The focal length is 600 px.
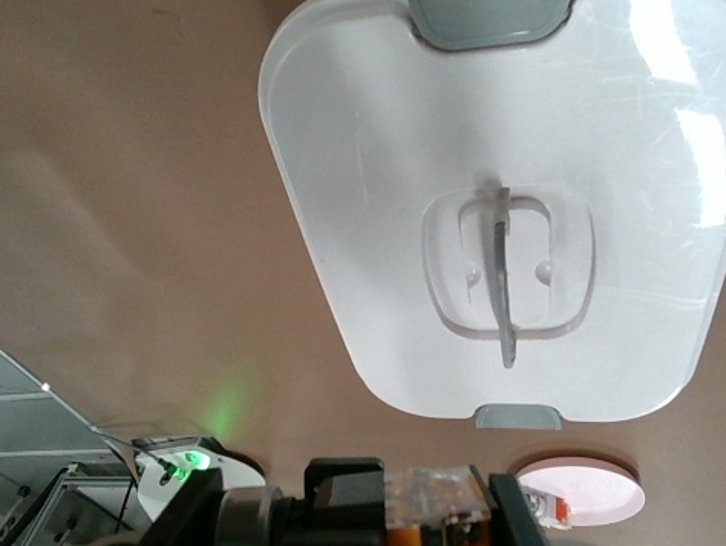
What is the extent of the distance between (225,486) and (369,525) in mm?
899

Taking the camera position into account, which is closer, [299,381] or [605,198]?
[605,198]

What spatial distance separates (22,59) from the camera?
0.487 metres

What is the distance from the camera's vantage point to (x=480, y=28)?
0.245 meters

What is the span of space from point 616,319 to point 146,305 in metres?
0.527

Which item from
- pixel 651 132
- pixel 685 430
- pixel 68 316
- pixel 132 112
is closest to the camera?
pixel 651 132

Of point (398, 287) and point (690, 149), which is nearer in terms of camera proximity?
point (690, 149)

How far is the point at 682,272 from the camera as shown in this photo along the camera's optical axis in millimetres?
318

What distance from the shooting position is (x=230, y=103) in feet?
1.573

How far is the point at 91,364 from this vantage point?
2.667ft

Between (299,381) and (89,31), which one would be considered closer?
(89,31)

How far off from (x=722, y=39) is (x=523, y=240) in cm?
13.3

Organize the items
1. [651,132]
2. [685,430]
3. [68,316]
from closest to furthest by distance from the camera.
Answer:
1. [651,132]
2. [685,430]
3. [68,316]

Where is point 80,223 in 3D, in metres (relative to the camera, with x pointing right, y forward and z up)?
(-0.285, 0.615, 0.050)

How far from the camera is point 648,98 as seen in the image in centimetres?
25.4

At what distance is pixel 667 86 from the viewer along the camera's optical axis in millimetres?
248

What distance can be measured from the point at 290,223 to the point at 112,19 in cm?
21.4

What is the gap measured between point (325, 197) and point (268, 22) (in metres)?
0.171

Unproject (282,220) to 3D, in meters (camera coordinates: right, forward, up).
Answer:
(-0.074, 0.558, 0.049)

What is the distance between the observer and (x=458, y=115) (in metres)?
0.278

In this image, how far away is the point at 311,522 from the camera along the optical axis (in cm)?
13.3

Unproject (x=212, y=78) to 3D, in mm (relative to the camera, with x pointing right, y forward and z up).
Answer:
(-116, 467, 149)

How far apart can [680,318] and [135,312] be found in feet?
1.918
